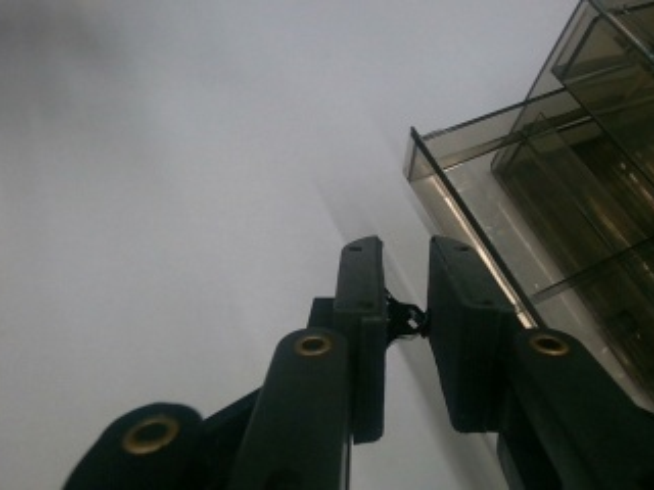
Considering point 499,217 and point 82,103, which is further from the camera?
point 82,103

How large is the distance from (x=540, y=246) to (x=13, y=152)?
0.907ft

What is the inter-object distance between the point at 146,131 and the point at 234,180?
0.059m

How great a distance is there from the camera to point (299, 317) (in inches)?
7.96

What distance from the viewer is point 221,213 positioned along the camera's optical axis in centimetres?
22.7

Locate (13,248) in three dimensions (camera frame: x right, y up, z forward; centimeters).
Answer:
(-14.3, -0.1, 21.2)

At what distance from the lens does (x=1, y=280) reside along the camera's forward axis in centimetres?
20.4

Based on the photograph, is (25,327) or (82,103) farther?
(82,103)

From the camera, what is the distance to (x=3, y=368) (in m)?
0.186

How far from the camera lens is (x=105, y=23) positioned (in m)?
0.290

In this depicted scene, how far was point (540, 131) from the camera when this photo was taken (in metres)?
0.203

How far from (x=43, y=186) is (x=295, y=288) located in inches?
5.36

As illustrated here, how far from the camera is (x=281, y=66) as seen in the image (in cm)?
28.2

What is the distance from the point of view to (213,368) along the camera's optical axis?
18.9 cm

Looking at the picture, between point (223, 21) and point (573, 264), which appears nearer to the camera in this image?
point (573, 264)

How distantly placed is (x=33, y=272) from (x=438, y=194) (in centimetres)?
18.1

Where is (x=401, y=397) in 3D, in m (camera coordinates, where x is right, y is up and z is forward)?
(0.032, -0.065, 0.187)

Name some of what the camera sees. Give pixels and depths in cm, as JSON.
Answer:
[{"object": "lowest drawer", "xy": [497, 217], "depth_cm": 23.3}]
